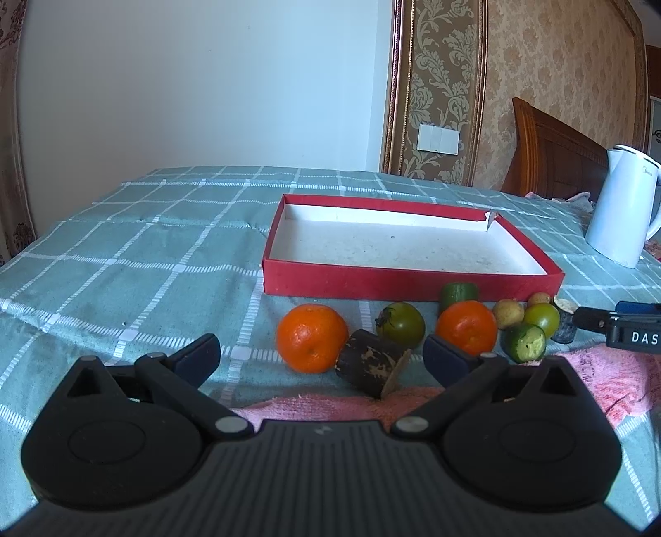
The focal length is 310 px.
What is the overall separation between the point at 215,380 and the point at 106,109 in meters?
0.944

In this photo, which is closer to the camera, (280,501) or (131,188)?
(280,501)

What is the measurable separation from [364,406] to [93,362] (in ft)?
0.412

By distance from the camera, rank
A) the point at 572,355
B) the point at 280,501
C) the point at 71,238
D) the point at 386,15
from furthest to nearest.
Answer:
the point at 386,15 → the point at 71,238 → the point at 572,355 → the point at 280,501

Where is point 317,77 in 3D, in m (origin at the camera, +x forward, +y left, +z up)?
(0.821, 0.014, 0.563)

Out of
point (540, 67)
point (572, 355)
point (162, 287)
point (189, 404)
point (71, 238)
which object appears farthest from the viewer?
point (540, 67)

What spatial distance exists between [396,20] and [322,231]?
2.599ft

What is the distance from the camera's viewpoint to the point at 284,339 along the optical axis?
17.3 centimetres

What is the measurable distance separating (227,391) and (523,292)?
278 mm

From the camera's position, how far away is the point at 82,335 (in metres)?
0.181

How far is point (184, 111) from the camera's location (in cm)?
76.9

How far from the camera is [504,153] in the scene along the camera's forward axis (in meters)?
1.090

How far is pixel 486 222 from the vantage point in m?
0.421

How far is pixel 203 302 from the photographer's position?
0.784 feet

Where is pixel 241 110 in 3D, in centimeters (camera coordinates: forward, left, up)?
(81.5, 23.9, 44.8)

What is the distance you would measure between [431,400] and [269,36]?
977 millimetres

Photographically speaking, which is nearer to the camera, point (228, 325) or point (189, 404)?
point (189, 404)

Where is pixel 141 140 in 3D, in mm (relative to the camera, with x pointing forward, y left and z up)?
(767, 546, 366)

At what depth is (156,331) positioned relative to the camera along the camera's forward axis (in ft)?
0.660

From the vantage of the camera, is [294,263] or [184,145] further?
[184,145]

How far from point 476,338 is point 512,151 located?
1.299 metres

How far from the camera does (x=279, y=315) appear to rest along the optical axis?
0.767 ft

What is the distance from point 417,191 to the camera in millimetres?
613
